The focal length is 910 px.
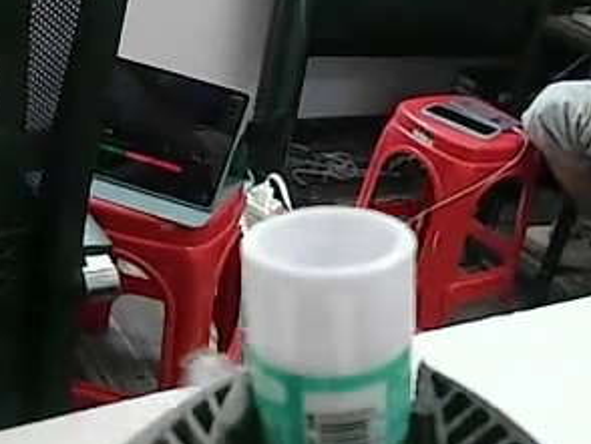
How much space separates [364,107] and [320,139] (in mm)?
165

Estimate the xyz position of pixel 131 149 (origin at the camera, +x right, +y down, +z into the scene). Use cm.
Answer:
(-26.4, -11.7, 148.1)

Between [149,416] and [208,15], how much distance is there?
2042 millimetres

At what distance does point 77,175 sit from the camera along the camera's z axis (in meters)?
0.670

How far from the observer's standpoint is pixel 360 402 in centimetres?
11.1

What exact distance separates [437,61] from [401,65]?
124 mm

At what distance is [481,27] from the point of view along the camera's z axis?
2519 mm

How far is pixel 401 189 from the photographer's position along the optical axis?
2.196 m

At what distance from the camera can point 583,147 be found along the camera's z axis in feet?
6.264

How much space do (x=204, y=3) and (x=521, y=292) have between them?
43.99 inches

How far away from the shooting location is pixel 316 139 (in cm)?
272.9

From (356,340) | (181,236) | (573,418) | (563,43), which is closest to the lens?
(356,340)

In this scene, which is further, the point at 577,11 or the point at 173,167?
the point at 577,11

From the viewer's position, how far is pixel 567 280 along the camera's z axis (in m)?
2.276

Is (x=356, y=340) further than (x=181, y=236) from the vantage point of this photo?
No

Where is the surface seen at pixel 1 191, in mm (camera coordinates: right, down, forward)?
(-211, -22, 664)

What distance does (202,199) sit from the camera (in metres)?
1.432

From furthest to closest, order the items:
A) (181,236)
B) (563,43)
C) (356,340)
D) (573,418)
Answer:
(563,43) → (181,236) → (573,418) → (356,340)

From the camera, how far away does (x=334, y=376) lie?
109mm

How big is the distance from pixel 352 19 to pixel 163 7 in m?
0.490

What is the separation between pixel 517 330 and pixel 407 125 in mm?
1460

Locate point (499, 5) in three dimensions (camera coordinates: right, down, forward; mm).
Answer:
(569, -606, 2504)

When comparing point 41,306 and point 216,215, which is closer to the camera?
point 41,306
